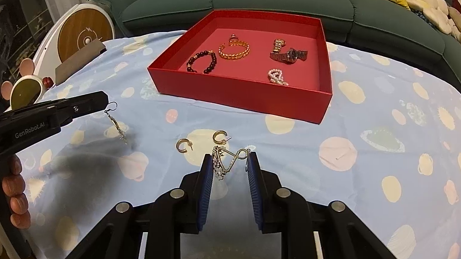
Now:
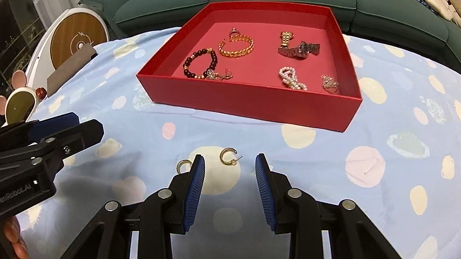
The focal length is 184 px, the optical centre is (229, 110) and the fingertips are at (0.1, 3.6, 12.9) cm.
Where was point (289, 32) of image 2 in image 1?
[282, 39]
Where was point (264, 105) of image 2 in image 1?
[252, 97]
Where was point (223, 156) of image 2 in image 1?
[215, 137]
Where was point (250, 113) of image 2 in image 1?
[241, 104]
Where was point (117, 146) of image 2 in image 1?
[125, 128]
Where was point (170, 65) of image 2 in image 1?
[176, 62]
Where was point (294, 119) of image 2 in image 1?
[277, 111]
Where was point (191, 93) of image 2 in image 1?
[193, 86]
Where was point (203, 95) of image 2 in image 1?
[202, 88]
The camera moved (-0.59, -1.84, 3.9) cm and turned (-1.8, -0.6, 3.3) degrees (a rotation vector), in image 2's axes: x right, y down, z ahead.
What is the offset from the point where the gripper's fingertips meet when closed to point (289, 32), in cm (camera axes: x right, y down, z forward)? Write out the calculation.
Same point in image 1: (282, 39)
Lens distortion: too large to triangulate
Depth ≈ 28.3 cm
Right of the camera ≈ 10.3 cm
Down from the camera ≈ -13.5 cm
From the fingertips = (right, down, depth) − fingertips = (10.3, -13.5, 28.3) − (0.1, 3.6, 12.9) = (10.2, -17.1, 15.4) cm
Would closing now pinch that exact spot? no
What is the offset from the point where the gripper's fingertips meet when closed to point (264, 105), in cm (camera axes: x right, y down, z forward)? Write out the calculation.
Same point in image 1: (252, 97)
Lens distortion: small
With the camera's turn undone = (252, 97) rotated by (1.8, 0.6, -3.3) degrees = (253, 90)
Shift in y = 90 − 105 = -15 px
Pixels from centre = 90 − 110 = -20 px
Depth = (focal length × move down − pixels from centre × move ahead) / shift = (184 × (-1.84) − (-20) × 3.9) / (-15) = (-338.56 − (-78)) / (-15) = -260.56 / (-15) = 17.4 cm
Right of the camera = (x − centre x) × depth / focal length = (264 − 229) × 17.4 / 184 = 3.3 cm
Down from the camera = (y − centre y) × depth / focal length = (105 − 110) × 17.4 / 184 = -0.5 cm
From the fingertips = (right, down, depth) − fingertips = (3.3, -0.5, 17.4) − (0.1, 3.6, 12.9) = (3.2, -4.1, 4.5) cm
Would closing now pinch that exact spot? no
